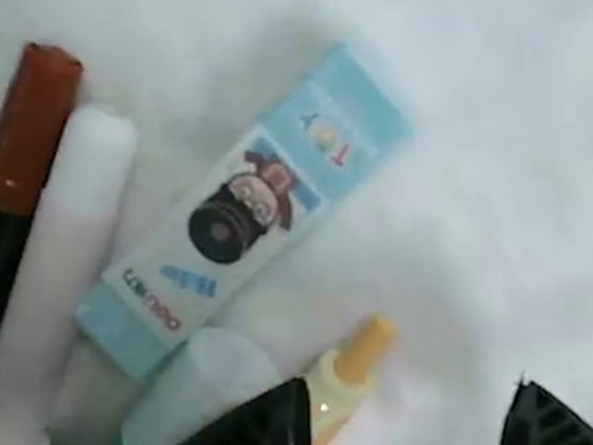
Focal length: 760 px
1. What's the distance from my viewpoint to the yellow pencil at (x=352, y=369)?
About 14.6 centimetres.
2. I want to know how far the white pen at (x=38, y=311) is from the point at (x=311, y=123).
About 6.2 centimetres.
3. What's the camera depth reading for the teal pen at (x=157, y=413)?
About 14.7 centimetres.
